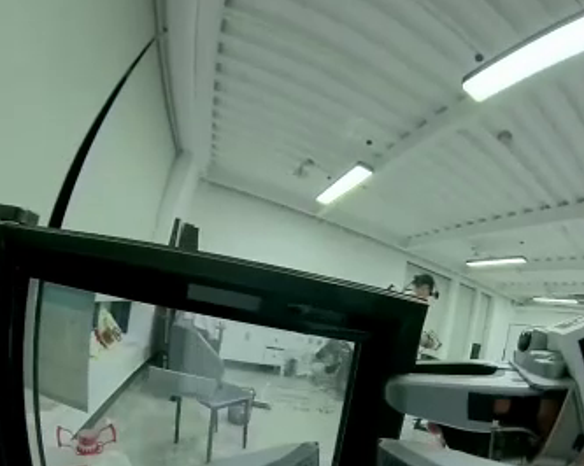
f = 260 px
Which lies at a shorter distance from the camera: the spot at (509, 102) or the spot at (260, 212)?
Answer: the spot at (509, 102)
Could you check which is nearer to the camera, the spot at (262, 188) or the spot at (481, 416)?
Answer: the spot at (481, 416)
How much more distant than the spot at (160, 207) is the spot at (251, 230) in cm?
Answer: 125 cm
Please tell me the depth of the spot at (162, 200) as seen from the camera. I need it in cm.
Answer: 318 cm
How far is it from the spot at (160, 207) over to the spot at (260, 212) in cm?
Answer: 171 cm
